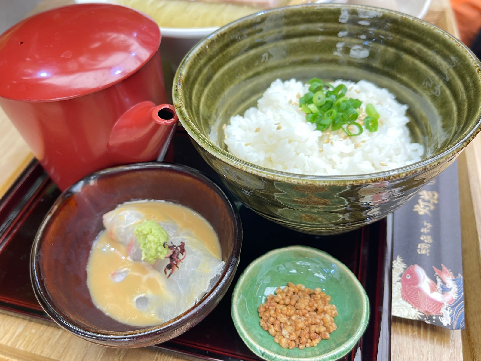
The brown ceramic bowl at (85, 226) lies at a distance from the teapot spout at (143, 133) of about 65 millimeters.
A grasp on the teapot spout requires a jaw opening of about 35 millimeters.
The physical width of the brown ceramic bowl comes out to 117 millimeters.
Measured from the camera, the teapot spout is 256 millimeters away.
